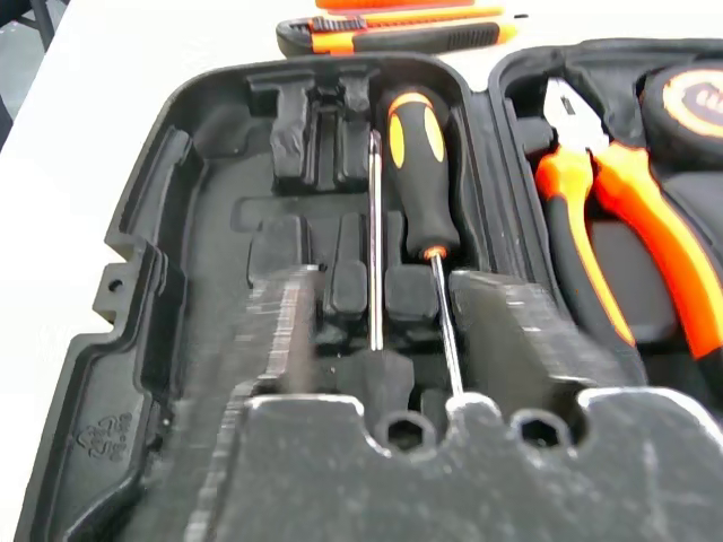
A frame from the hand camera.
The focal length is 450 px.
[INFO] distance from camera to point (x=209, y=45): 27 cm
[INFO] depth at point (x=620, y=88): 20 cm
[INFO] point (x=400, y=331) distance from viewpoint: 16 cm
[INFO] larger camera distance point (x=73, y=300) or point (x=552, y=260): point (x=73, y=300)
